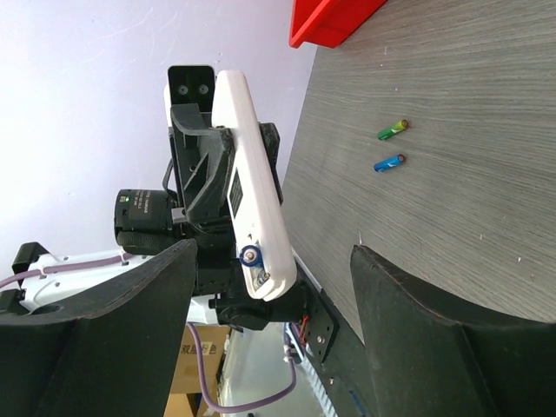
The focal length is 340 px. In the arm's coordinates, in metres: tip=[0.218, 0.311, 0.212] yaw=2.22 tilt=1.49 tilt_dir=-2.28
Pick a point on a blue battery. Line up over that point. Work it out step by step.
Blue battery: pixel (398, 160)
Going straight down, the gripper lands: right of the image
Gap right in the image ~ -0.102 m
Gap up in the image ~ 0.160 m
Image right, in the arm's axes = (cos(yaw), sin(yaw)) = (cos(2.22), sin(2.22)) = (-0.605, 0.797)
Image up, in the arm's axes = (-sin(yaw), cos(yaw)) = (-0.797, -0.605)
Move = gap right * image right + gap up * image up = -0.102 * (-0.605, 0.797) + 0.160 * (-0.797, -0.605) = (-0.066, -0.178) m
Goal = tip + move = (0.218, 0.311) + (-0.066, -0.178) = (0.152, 0.133) m
Length of the move = sqrt((-0.066)**2 + (-0.178)**2) = 0.190 m
Already lined up (within 0.02 m)? 0.190 >= 0.02, so no
